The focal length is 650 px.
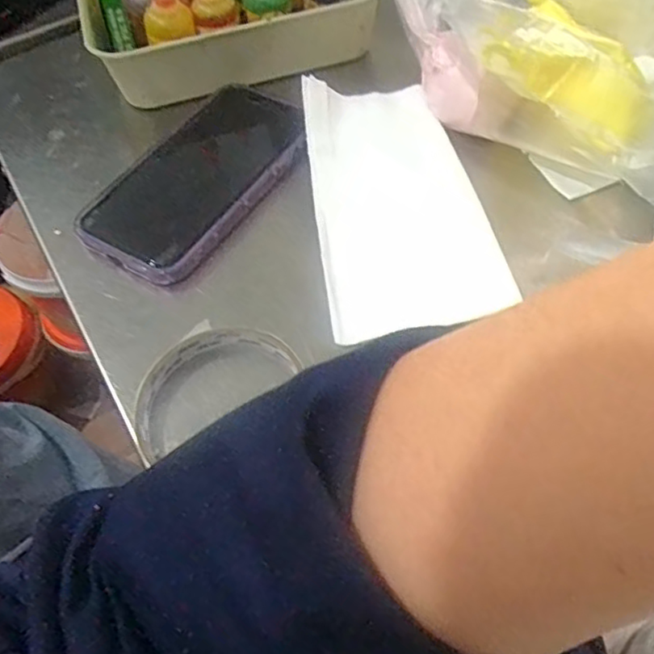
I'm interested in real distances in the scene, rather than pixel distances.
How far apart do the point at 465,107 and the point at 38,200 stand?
0.265 m

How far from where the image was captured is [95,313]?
349 millimetres

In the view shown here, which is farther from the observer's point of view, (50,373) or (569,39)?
(50,373)

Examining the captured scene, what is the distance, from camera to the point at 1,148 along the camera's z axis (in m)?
0.432

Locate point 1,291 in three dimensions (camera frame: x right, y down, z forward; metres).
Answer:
(-0.576, -0.064, 1.146)

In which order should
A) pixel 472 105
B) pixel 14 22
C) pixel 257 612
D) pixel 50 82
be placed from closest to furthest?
pixel 257 612 → pixel 472 105 → pixel 50 82 → pixel 14 22

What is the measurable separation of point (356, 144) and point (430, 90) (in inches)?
2.19

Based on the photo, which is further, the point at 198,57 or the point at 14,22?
the point at 14,22

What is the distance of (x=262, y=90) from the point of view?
0.432 m

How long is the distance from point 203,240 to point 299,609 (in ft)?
0.707

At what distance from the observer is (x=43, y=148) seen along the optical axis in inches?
16.83

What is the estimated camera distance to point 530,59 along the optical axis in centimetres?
31.8

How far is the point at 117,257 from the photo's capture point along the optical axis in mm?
359

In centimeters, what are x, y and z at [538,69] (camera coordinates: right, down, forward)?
(10.6, -12.8, 32.3)

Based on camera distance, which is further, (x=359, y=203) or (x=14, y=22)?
(x=14, y=22)

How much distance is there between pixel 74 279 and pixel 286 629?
232mm

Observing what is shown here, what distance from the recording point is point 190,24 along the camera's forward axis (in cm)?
41.0

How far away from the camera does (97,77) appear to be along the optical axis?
1.467ft

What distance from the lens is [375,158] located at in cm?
41.1

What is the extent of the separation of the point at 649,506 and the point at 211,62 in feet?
1.394

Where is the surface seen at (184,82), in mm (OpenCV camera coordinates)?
(-98, -167, 443)

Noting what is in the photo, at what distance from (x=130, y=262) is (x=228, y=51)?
17.3cm

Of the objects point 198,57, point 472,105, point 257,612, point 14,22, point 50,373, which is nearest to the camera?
point 257,612
